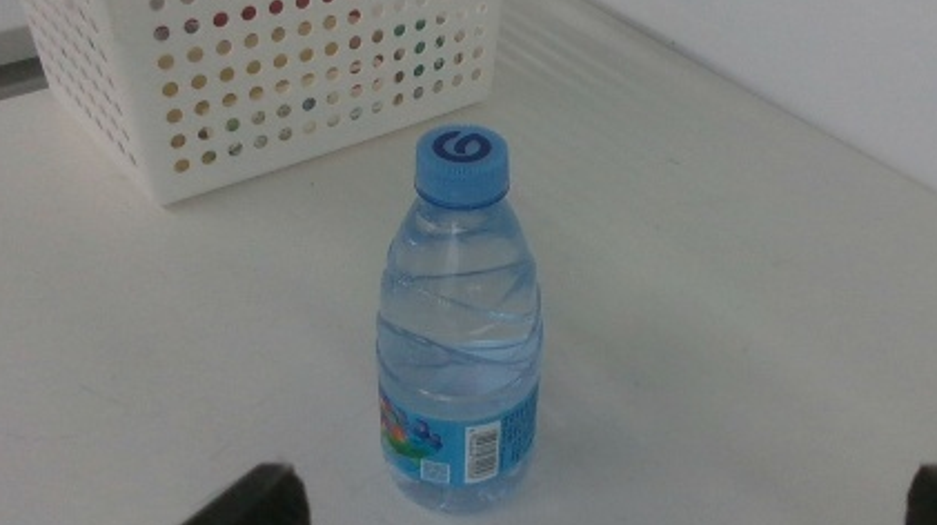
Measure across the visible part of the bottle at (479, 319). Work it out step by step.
Physical size ≈ 5.8 cm
Edges: (379, 319), (539, 319)
Size in the image = 539 − 379 = 160 px
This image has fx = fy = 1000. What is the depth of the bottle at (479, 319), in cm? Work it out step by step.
Depth = focal length × physical size ÷ size in the image = 1000 × 5.8 ÷ 160 = 36.2 cm
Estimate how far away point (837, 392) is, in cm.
49.2
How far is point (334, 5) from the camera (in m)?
0.555
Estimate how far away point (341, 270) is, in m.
0.537
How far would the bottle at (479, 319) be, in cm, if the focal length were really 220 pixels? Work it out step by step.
Depth = focal length × physical size ÷ size in the image = 220 × 5.8 ÷ 160 = 8.0 cm
